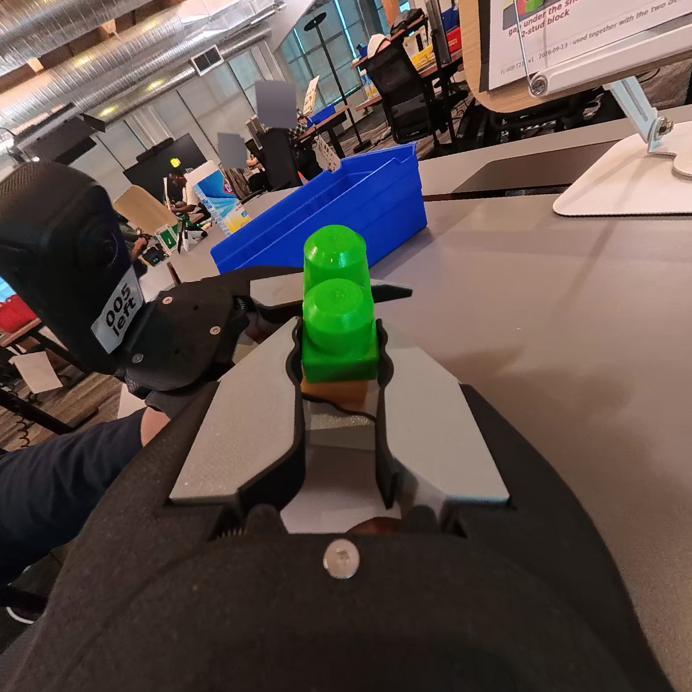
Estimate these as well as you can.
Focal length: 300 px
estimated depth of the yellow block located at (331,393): 13.7cm.
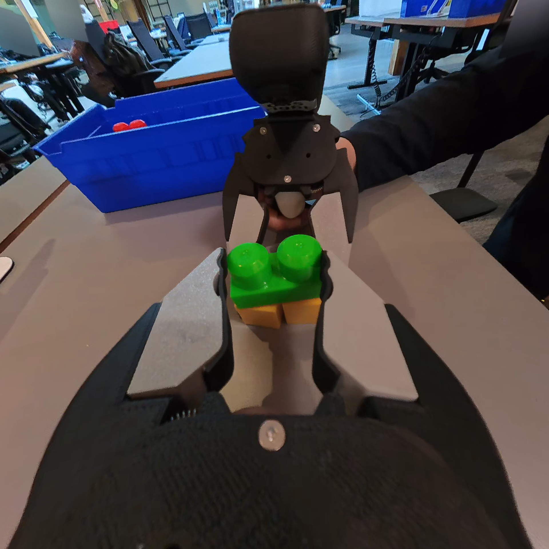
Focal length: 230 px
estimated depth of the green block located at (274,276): 14.8cm.
